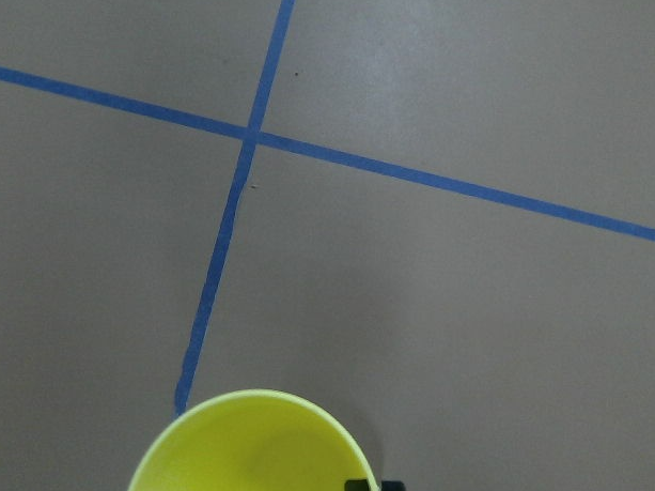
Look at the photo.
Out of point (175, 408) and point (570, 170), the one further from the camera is point (570, 170).
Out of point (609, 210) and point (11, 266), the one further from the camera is point (609, 210).
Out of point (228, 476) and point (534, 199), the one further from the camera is point (534, 199).
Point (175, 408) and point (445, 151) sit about 0.27 meters from each other.
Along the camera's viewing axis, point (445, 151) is 0.38 meters out.
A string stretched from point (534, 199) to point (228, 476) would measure 0.31 meters.
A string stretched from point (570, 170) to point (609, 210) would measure 0.05 meters.
